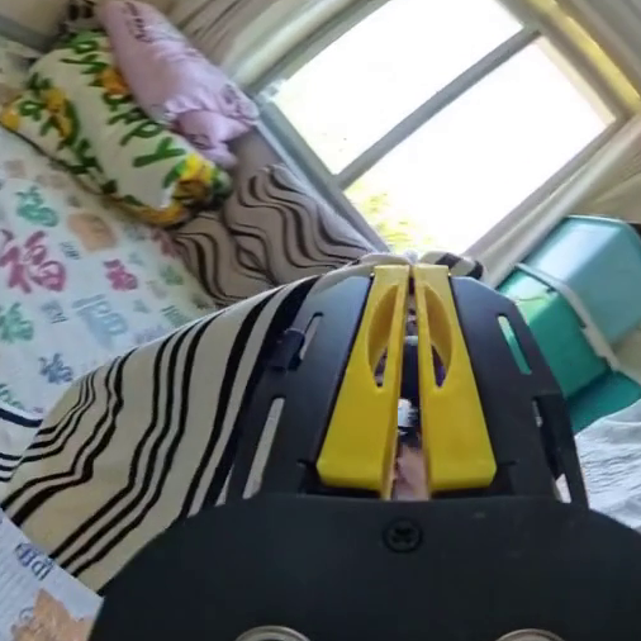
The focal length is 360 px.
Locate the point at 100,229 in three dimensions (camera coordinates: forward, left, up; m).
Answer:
(1.039, 0.723, 0.252)

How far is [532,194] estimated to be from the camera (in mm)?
1395

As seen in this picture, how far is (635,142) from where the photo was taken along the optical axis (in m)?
0.969

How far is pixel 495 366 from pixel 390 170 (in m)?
1.706

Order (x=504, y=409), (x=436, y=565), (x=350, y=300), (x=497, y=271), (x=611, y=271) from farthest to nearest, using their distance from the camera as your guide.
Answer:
(x=497, y=271) → (x=611, y=271) → (x=350, y=300) → (x=504, y=409) → (x=436, y=565)

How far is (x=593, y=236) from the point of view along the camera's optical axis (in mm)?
887

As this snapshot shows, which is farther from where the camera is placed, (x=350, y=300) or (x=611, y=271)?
(x=611, y=271)

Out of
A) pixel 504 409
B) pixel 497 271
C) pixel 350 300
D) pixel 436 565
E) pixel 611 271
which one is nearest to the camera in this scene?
pixel 436 565

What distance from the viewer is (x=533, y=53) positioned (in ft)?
4.113

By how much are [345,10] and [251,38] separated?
53.9 cm

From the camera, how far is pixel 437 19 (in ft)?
4.386

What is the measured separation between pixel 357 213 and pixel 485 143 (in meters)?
0.729

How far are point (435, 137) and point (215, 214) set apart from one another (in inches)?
42.46

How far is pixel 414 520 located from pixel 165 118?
1.371 metres

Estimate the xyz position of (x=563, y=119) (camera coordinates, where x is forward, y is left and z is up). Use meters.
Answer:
(1.300, -1.187, 0.998)

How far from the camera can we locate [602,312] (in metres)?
0.858

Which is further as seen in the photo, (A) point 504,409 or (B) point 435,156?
(B) point 435,156

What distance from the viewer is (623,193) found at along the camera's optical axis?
1.060m

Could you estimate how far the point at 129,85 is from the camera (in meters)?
1.056

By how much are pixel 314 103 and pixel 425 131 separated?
0.590 m

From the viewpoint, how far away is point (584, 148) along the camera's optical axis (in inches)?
49.81

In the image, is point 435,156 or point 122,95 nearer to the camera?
point 122,95

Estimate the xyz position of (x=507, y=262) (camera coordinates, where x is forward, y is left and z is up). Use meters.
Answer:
(1.182, -0.689, 0.203)
